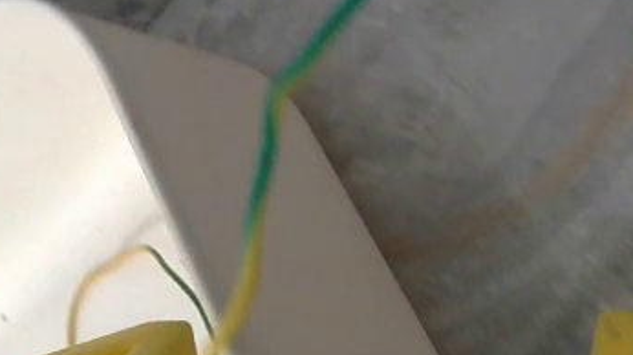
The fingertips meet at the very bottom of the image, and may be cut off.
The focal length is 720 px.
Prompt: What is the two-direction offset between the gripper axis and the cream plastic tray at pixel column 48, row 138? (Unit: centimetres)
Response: left 10.7, down 4.0

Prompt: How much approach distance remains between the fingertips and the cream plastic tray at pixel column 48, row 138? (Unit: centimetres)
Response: 12.6

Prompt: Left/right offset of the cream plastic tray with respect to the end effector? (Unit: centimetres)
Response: left 10.7

